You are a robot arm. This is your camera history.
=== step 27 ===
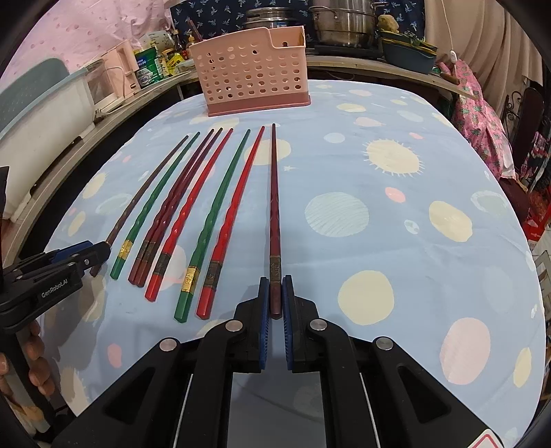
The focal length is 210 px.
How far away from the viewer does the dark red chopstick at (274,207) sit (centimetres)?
16.9
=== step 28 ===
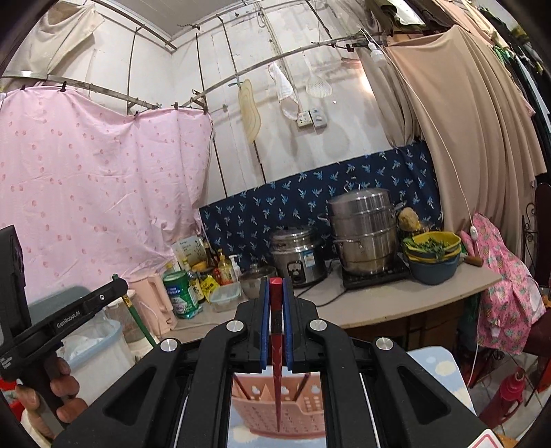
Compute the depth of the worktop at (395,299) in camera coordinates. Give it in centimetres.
62.7
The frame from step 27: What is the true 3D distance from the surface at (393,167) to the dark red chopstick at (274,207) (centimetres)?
12.6
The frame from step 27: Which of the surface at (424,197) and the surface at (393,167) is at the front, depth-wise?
surface at (424,197)
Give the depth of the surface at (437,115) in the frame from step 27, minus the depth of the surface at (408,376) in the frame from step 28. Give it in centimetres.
23.0
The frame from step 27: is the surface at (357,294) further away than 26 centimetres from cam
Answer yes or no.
no
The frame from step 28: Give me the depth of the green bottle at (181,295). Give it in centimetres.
86.5
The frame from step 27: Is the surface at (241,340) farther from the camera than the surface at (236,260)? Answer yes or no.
no
